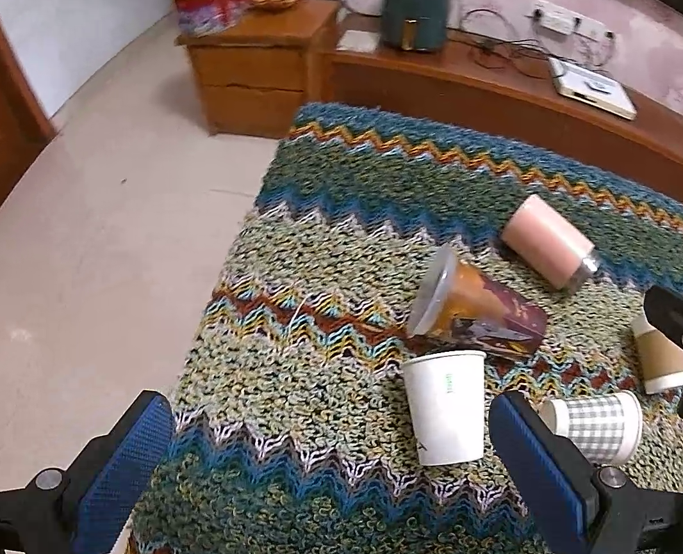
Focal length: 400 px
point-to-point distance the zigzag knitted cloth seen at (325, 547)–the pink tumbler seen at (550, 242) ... 356 millimetres.
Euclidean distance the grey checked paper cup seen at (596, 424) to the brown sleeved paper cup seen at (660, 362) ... 128 millimetres.
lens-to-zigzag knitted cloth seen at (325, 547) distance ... 272 millimetres.
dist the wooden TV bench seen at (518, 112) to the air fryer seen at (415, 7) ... 487 millimetres.
